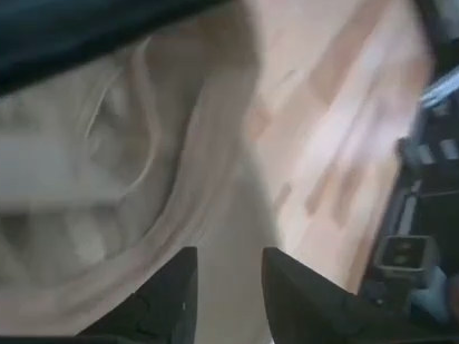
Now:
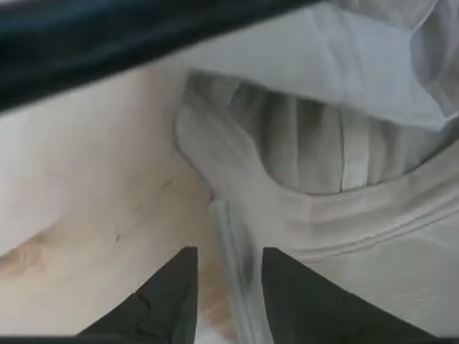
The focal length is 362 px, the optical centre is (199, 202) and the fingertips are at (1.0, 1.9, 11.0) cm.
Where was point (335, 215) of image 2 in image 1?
[85, 294]
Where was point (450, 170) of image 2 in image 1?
[175, 220]
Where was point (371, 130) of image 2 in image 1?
[96, 216]
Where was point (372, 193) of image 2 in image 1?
[117, 261]
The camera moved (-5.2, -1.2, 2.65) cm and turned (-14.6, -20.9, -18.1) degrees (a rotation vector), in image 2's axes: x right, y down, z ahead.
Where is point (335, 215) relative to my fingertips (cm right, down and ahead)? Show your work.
Same point in image 1: (85, 294)
Lens distortion: small
Without the rotation = (85, 294) rotated by (14.6, 20.9, 18.1) degrees = (213, 181)
Shift in x = 213 - 335 = -122 px
Pixels from centre = 213 - 199 = 14 px
Depth = (focal length × move right - pixels from centre × move ahead) / shift = (362 × (-5.2) - 14 × 2.65) / (-122) = (-1882.4 - 37.1) / (-122) = -1919.5 / (-122) = 15.7 cm
Right of the camera = (x - centre x) × depth / focal length = (335 - 199) × 15.7 / 362 = 5.9 cm
Down from the camera = (y - centre y) × depth / focal length = (215 - 202) × 15.7 / 362 = 0.6 cm
Offset = (right, down, depth) - fingertips = (5.9, 0.6, 15.7) - (1.0, 1.9, 11.0) = (4.9, -1.3, 4.7) cm
Would the fingertips close on that exact spot? no
